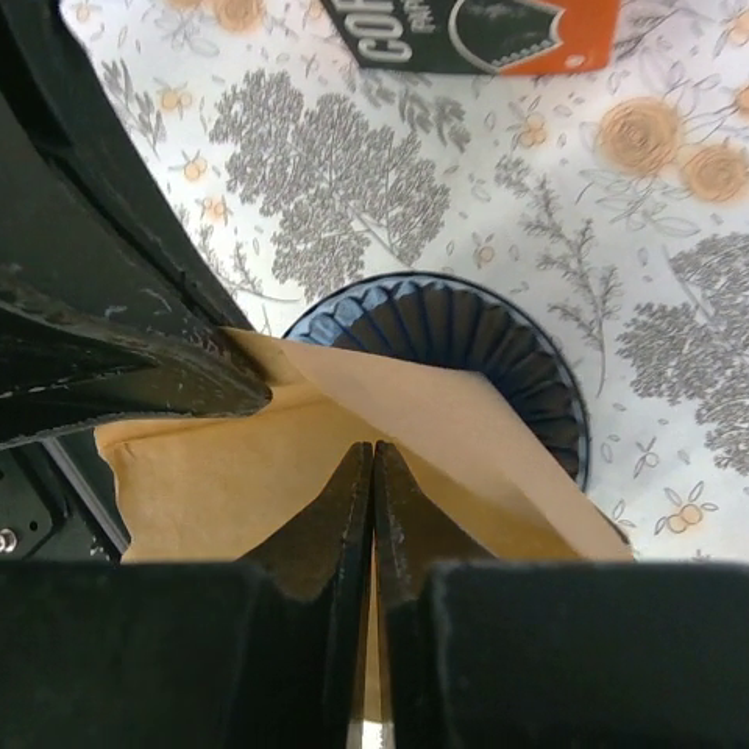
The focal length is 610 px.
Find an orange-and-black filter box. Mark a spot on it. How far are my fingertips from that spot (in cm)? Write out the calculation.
Where the fingertips would meet: at (370, 461), depth ≈ 14.9 cm
Orange-and-black filter box: at (490, 38), depth ≈ 28.0 cm
Ahead = object depth - fingertip depth = 28.0 - 14.9 = 13.1 cm
Right of the fingertips ≈ 5.4 cm
Down from the fingertips ≈ -17.8 cm
Distance = sqrt(ahead^2 + right^2 + down^2) = sqrt(13.1^2 + 5.4^2 + (-17.8)^2) = 22.8 cm
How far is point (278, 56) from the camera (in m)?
0.35
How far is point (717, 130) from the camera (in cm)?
29.3
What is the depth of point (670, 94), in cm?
29.9
